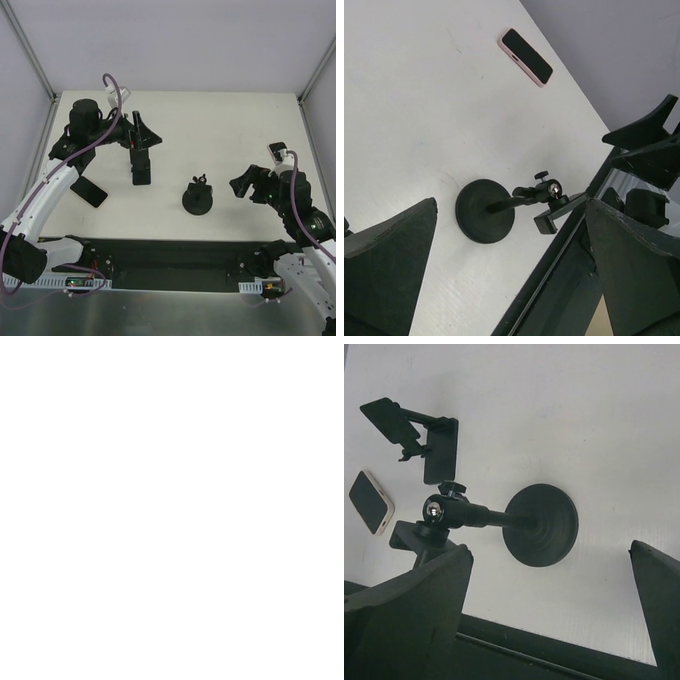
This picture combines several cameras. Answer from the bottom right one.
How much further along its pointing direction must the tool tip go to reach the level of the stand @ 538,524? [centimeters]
~13.6 cm
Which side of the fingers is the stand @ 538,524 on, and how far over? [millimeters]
left: 18 mm
